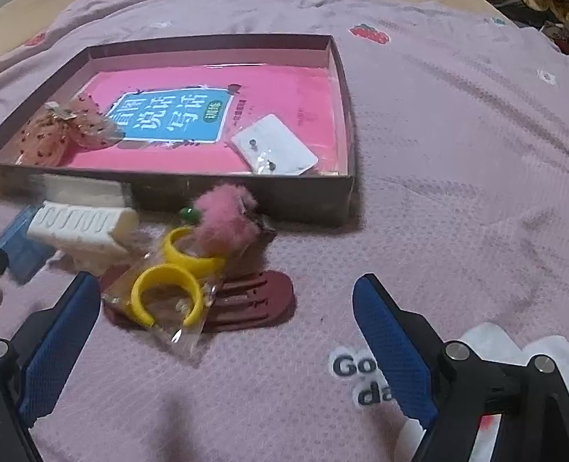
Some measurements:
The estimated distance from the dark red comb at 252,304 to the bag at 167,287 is 1.9 inches.
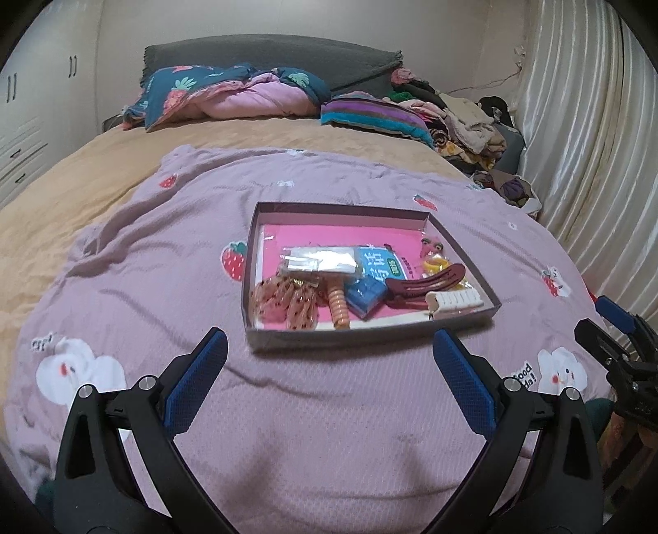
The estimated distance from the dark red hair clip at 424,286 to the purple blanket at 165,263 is 13.1 inches.
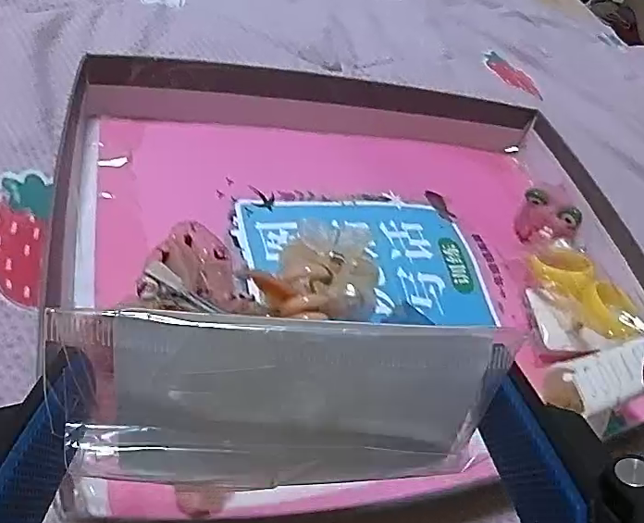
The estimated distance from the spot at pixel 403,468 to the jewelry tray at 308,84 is 9.8 inches.
